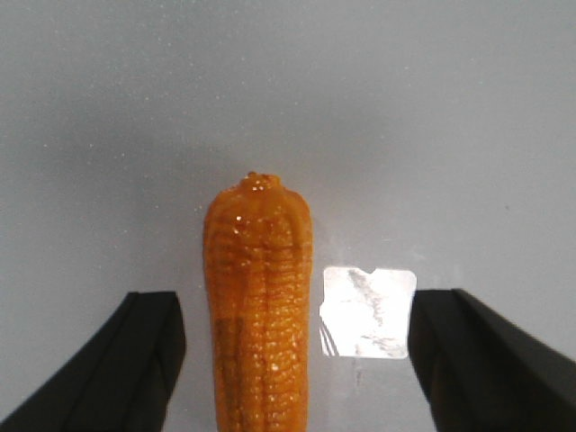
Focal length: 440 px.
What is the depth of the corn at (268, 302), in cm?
17.3
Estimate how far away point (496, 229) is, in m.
0.207
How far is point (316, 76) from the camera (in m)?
0.200
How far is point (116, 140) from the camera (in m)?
0.202
